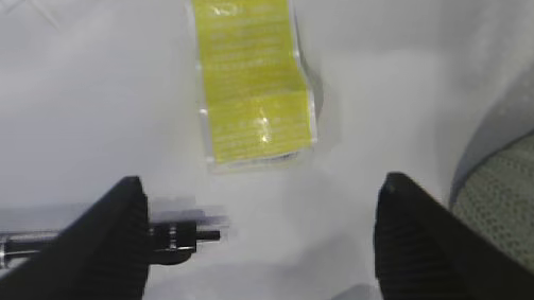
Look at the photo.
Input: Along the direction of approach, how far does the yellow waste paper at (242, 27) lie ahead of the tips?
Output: ~7.6 cm
